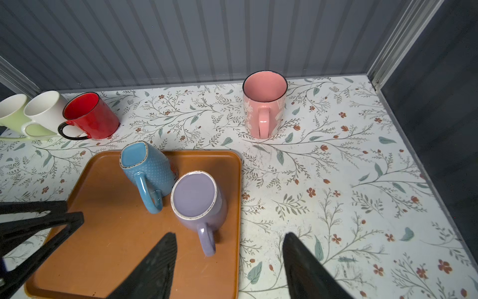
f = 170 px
If each object's y is its pixel distance from the top edge of the image, which is farther from zero, the blue mug @ (145, 164) or the pink mug @ (264, 86)? -> the blue mug
To set a cup down as far from the blue mug @ (145, 164) as possible, which side of the image should it go on, right or left? -> right
Does a rightward nudge carry the blue mug @ (145, 164) toward the centre or away from the centre of the image? -> toward the centre
